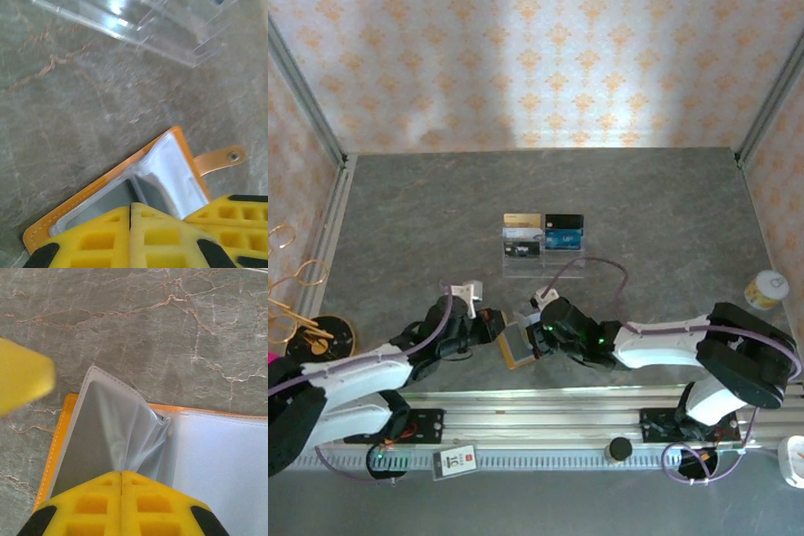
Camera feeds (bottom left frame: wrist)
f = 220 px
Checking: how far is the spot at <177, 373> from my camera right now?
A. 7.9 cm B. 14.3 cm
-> B. 14.3 cm
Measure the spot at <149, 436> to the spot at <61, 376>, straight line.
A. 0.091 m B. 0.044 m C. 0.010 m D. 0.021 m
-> A. 0.091 m
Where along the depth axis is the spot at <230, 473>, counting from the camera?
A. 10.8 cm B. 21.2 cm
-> A. 10.8 cm
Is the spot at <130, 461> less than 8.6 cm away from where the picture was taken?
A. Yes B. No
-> B. No
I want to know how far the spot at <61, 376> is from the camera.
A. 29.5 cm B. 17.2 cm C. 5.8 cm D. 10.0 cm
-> B. 17.2 cm
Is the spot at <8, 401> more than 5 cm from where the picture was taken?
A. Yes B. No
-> A. Yes
